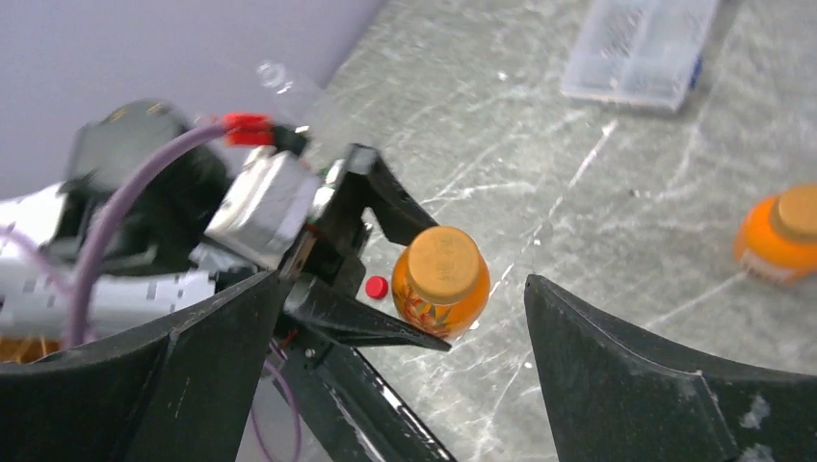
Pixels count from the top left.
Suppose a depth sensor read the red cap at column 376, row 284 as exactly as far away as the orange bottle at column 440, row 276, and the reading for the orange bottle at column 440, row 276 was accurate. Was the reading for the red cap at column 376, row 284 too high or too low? too low
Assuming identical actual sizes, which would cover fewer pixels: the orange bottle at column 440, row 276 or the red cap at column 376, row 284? the red cap
